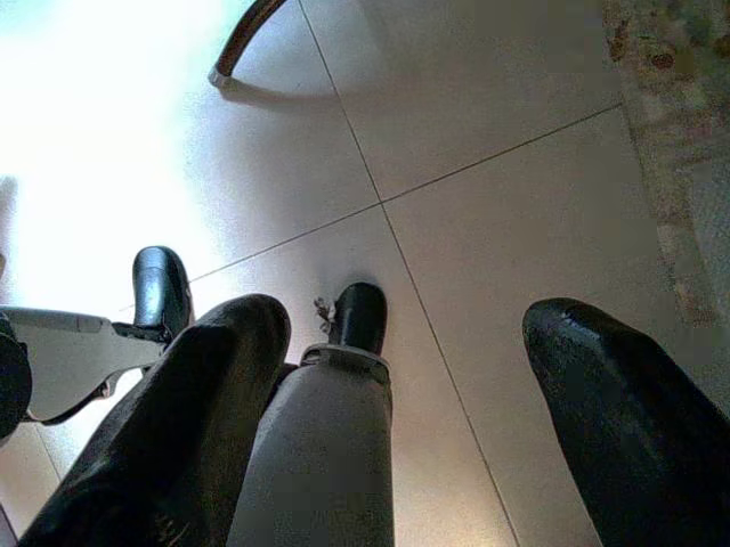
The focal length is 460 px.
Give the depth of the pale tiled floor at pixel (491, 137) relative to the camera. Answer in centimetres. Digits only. 59.5
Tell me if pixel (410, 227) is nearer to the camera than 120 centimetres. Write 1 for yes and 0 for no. 1
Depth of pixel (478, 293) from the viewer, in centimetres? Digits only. 61.4
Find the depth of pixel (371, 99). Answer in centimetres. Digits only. 59.5
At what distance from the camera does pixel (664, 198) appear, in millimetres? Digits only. 596
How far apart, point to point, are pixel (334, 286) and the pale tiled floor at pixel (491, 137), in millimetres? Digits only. 284
